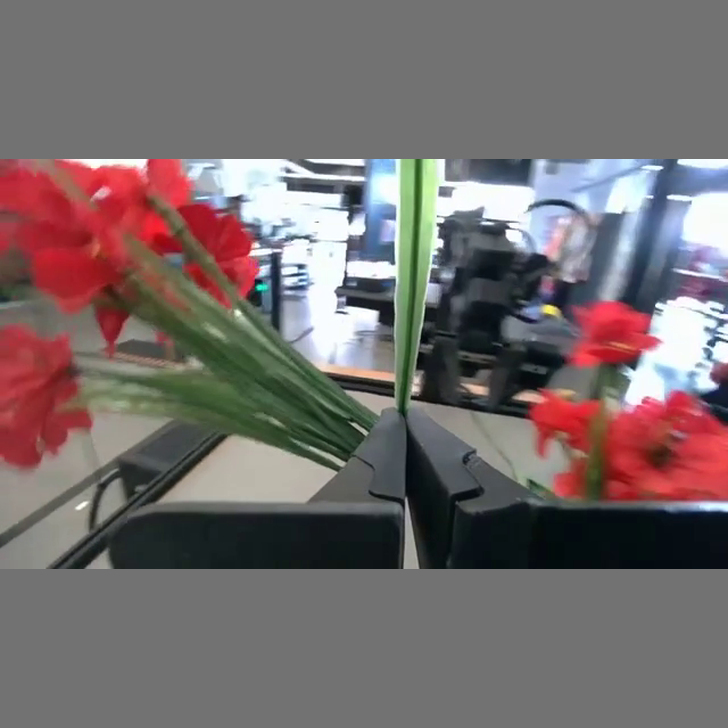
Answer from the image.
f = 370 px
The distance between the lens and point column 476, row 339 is 0.430 meters.
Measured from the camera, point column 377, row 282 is 1.500 meters away.
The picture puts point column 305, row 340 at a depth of 3.753 meters.
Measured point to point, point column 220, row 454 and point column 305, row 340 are 3.186 meters apart.
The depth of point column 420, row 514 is 0.083 meters.
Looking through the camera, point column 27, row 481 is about 1.724 meters away.
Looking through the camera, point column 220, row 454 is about 0.618 meters away.
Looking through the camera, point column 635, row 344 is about 0.160 meters away.
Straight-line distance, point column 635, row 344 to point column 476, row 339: 0.271 meters.
